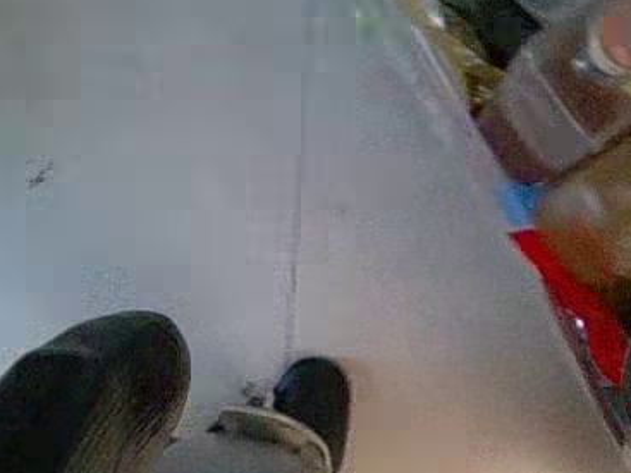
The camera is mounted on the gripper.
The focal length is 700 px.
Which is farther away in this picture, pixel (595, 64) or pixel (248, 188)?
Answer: Pixel (248, 188)
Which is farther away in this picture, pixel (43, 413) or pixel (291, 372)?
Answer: Pixel (291, 372)
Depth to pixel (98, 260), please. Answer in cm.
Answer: Approximately 64.2 cm
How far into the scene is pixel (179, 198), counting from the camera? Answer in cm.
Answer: Approximately 64.6 cm
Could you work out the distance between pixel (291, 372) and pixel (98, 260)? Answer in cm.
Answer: Approximately 20.2 cm
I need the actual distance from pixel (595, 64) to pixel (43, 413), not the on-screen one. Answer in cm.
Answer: Approximately 30.9 cm
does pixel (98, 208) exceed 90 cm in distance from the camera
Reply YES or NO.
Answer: NO
